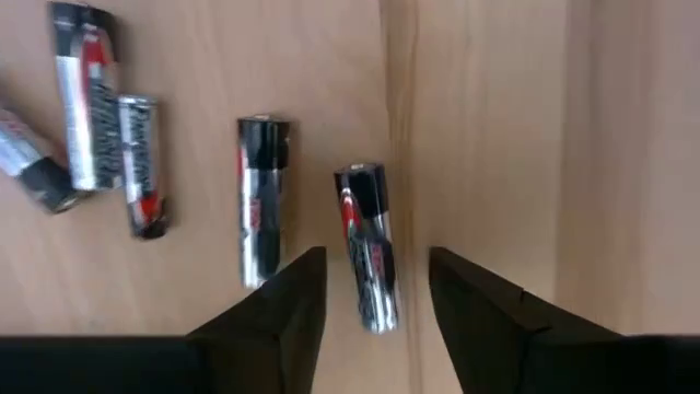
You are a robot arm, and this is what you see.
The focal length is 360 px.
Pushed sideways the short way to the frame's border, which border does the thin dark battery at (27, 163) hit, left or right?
Left
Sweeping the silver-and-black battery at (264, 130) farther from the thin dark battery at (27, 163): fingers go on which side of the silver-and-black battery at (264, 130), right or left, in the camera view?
Left
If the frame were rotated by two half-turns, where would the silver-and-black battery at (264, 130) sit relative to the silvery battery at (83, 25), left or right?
Right
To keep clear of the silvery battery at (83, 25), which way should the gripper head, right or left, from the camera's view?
Right
